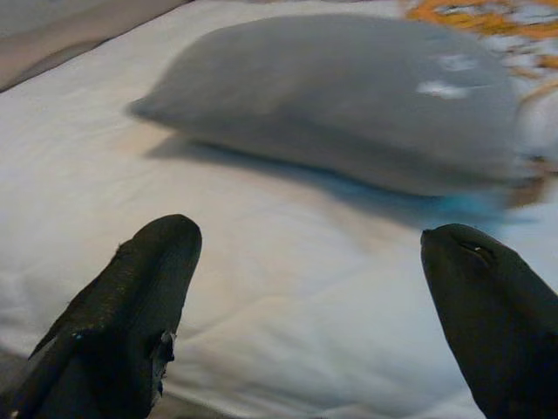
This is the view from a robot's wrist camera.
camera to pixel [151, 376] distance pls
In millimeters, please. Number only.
70
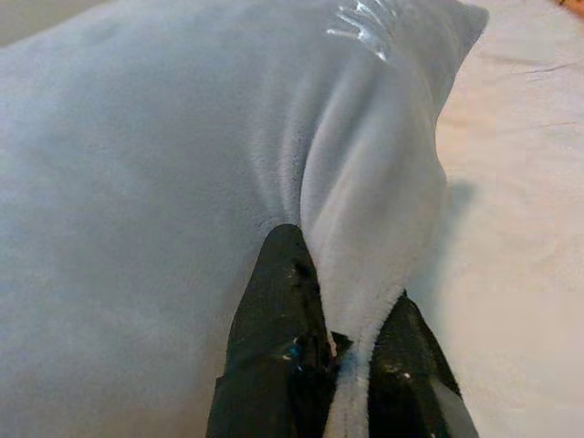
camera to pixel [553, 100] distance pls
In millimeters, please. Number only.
465
